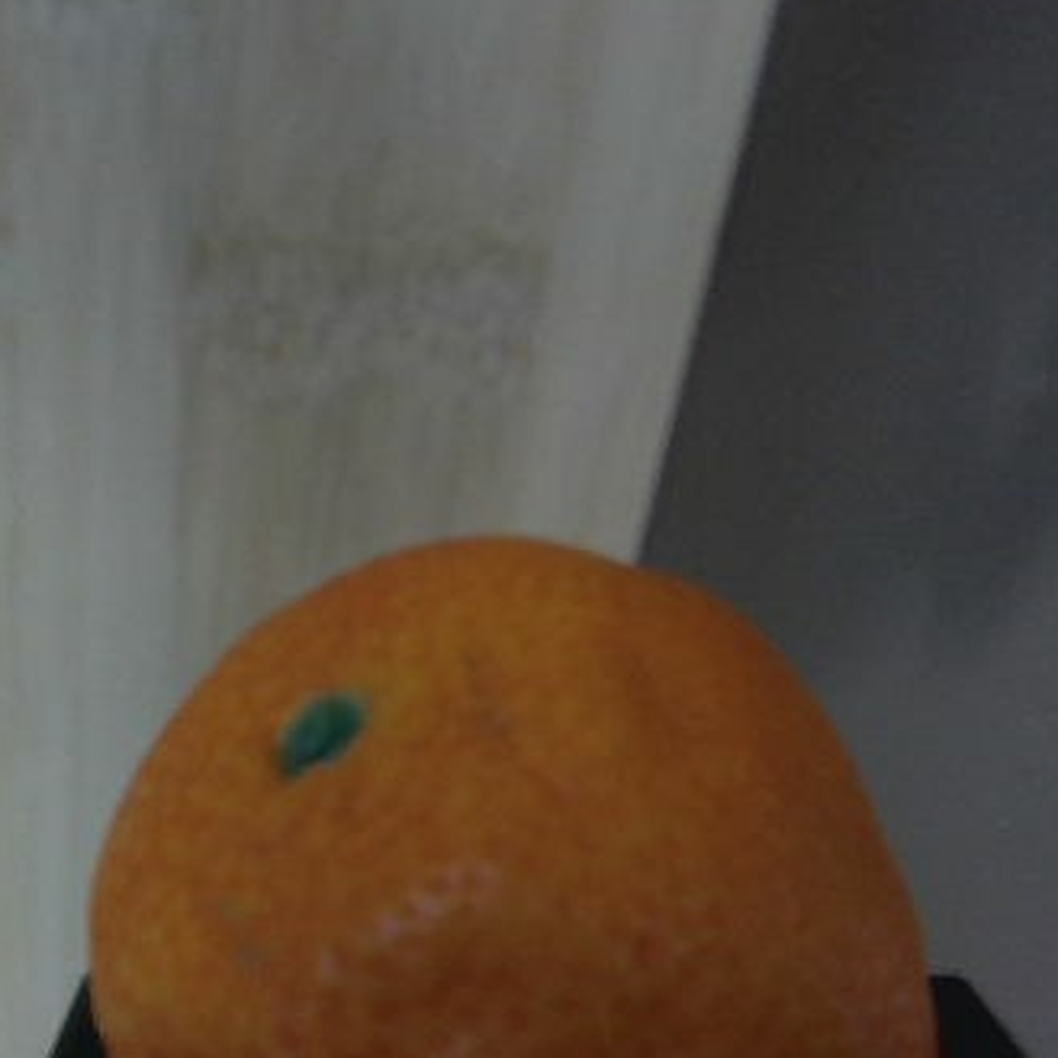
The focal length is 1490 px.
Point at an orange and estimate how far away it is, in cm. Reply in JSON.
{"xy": [512, 998], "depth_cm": 11.4}
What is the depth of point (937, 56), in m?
0.155
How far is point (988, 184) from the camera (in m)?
0.163
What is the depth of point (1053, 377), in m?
0.175
